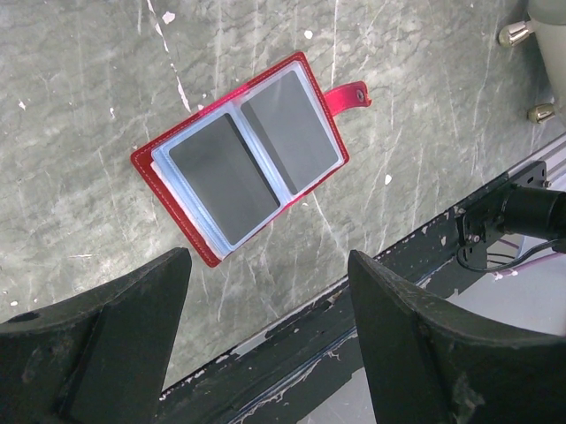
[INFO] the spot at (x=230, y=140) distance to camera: 25 cm
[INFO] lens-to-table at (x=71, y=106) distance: 21 cm
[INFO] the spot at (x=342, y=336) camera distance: 36 cm
